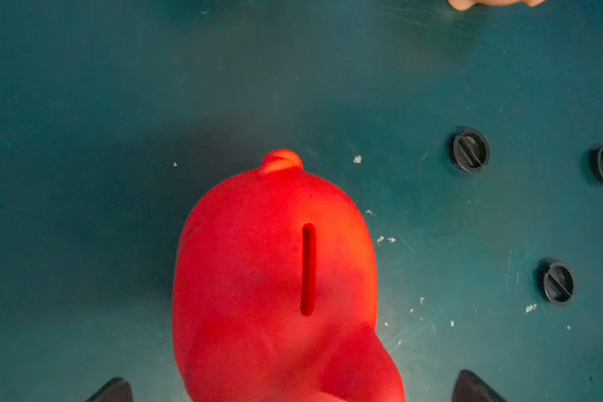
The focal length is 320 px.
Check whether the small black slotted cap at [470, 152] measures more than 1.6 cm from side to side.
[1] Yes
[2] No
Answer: [1]
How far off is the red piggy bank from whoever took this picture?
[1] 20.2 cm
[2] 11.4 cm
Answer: [2]
